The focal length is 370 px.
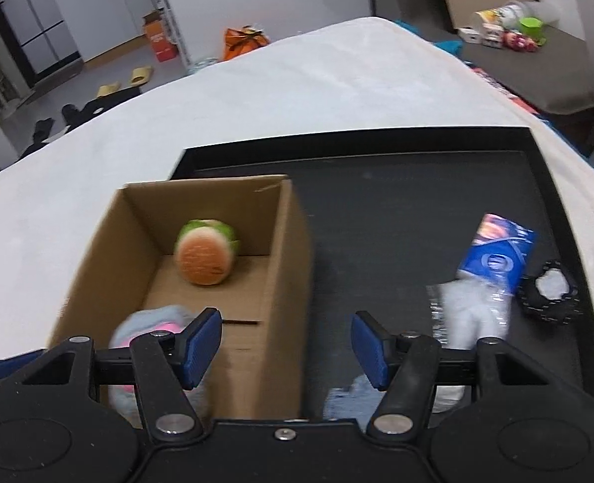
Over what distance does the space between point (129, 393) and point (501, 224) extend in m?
0.322

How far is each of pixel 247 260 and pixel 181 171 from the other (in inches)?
6.43

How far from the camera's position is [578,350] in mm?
235

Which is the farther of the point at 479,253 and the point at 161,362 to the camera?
the point at 479,253

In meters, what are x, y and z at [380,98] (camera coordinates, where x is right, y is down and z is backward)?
(0.118, -0.200, -0.485)

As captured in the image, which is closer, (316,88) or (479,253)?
(479,253)

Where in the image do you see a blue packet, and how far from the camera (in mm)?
[499,258], 280 mm

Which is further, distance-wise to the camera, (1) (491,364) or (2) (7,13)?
(2) (7,13)

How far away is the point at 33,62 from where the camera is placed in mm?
2386

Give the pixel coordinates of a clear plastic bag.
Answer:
(469, 312)

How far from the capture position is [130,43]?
2.253 meters

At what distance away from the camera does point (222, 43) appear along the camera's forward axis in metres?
1.452

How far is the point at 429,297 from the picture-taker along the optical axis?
298 mm

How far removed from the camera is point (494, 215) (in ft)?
1.010

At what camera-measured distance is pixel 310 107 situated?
1.650 ft

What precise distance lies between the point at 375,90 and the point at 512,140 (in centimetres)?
22.0

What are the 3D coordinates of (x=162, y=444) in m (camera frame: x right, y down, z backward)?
(-0.022, 0.033, -0.051)

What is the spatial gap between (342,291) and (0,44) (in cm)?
354.7

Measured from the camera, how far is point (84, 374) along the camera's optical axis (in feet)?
0.230

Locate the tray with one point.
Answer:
[400, 208]
